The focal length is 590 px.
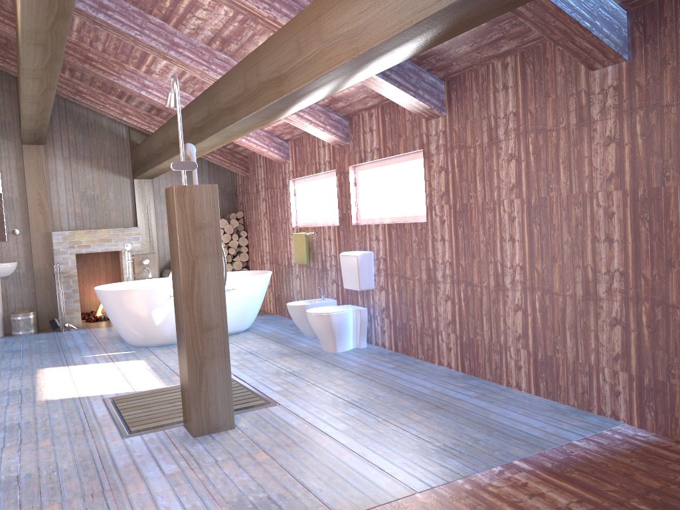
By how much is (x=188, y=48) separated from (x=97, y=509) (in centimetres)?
379

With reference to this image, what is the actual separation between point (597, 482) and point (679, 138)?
66.0 inches

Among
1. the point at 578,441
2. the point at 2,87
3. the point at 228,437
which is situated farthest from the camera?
the point at 2,87

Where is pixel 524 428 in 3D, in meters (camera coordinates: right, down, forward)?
(1.03, 0.97, 3.28)

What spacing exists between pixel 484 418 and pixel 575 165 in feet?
5.16

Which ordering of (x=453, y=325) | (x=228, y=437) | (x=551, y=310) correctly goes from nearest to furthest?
(x=228, y=437), (x=551, y=310), (x=453, y=325)

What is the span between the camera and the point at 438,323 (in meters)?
4.72

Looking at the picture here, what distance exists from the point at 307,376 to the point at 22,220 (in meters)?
5.25

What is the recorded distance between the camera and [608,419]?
3347 mm

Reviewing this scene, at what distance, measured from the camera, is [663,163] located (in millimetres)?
2948

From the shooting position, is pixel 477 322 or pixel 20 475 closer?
pixel 20 475

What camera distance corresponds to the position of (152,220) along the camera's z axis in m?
8.52

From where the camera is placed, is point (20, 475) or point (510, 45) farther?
point (510, 45)

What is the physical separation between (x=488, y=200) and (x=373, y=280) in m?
1.75

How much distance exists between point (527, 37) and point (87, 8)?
340cm

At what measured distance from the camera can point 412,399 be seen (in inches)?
155

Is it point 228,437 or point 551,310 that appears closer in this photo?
point 228,437

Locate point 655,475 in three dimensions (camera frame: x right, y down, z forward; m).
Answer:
(1.41, 0.98, 2.63)

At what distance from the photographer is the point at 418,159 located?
4.89m

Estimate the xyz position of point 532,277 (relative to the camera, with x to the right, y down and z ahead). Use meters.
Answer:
(1.24, 0.15, 3.79)

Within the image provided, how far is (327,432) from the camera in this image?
3.41m

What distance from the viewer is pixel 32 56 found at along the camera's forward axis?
4.02 m

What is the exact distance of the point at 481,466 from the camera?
9.29 feet
